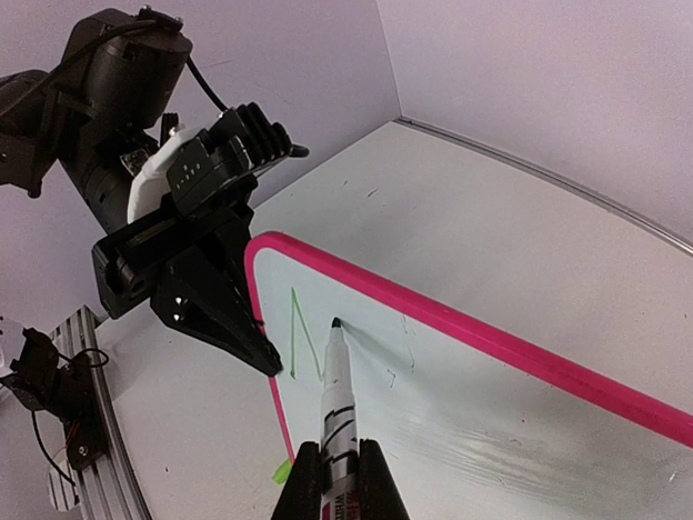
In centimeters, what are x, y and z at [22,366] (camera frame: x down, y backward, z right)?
(12.6, -33.0, -38.6)

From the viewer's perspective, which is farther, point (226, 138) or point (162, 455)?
point (162, 455)

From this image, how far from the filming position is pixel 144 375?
0.472 metres

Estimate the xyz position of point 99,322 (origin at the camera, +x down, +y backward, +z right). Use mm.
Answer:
(112, -581, -442)

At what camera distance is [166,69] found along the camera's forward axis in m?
0.173

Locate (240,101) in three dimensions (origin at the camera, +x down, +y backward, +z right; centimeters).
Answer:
(-26.3, -58.2, -17.5)

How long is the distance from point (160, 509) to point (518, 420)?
42.2 centimetres

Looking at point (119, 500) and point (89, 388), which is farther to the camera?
point (89, 388)

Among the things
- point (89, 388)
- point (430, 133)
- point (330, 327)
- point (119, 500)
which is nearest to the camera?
point (330, 327)

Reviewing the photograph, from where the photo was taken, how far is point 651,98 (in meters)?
0.350

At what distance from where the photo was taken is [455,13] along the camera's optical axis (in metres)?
0.517

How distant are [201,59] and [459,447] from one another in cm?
59.9

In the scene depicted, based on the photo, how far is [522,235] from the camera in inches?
18.70

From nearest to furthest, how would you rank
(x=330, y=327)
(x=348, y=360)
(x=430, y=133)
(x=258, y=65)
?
(x=348, y=360)
(x=330, y=327)
(x=258, y=65)
(x=430, y=133)

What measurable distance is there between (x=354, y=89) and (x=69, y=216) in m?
0.566

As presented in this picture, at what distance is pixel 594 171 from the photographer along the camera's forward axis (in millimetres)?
496

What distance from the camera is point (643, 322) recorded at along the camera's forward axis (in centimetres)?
34.0

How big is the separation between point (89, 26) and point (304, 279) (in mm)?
184

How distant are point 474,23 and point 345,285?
572mm

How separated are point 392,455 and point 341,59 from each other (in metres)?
0.679

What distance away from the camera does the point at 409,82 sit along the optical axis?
71.7 centimetres

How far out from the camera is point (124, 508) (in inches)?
12.96

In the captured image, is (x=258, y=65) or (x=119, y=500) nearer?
(x=119, y=500)
